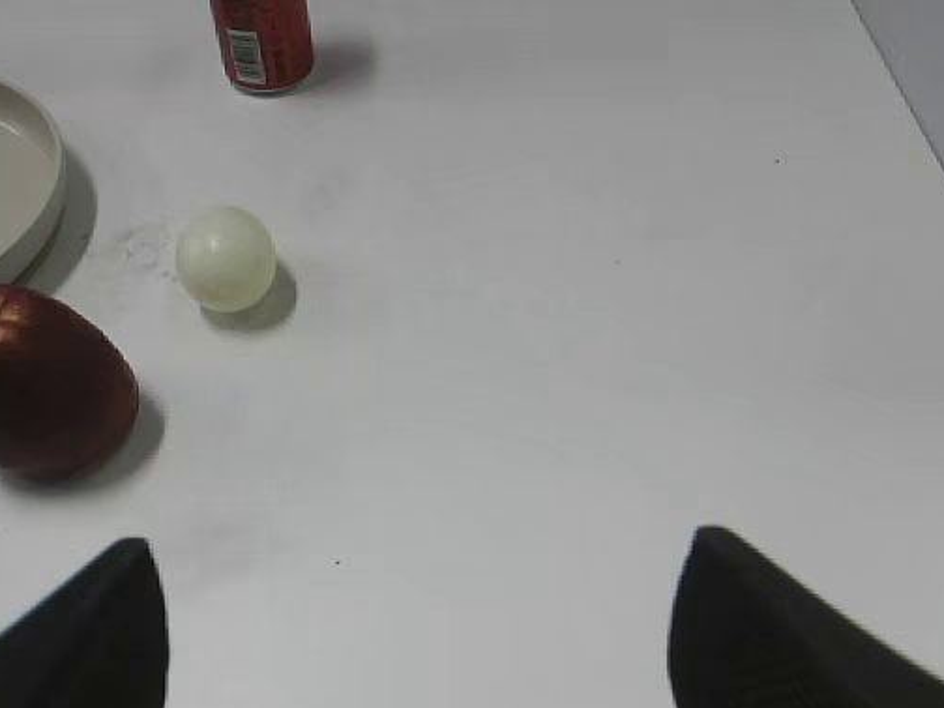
Could you tell me the width of the egg located at (x=227, y=259), in m? 0.045
